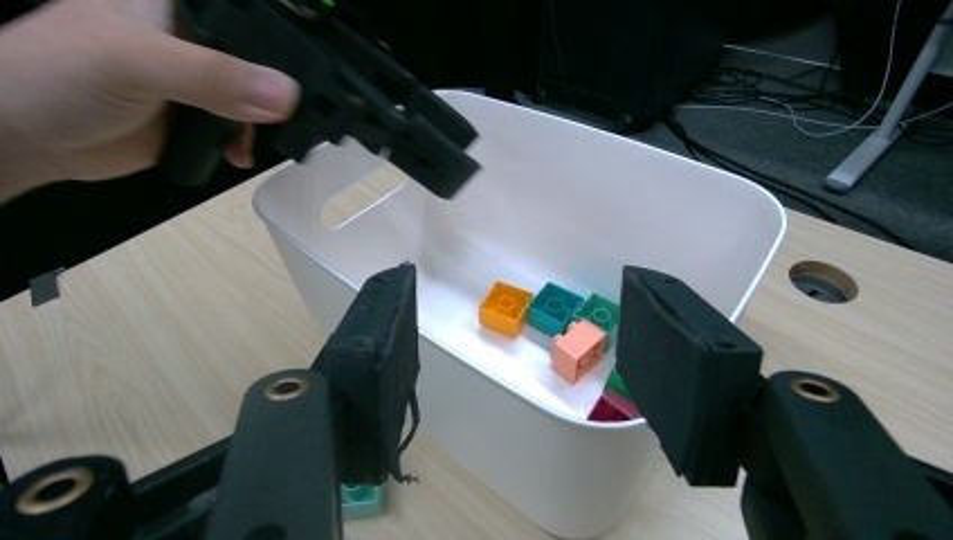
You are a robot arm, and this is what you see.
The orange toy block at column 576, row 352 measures 4 centimeters across.
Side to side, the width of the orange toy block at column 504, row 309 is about 3 centimeters.
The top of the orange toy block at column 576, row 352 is 4 centimeters above the table.
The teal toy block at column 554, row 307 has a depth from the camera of 37 centimeters.
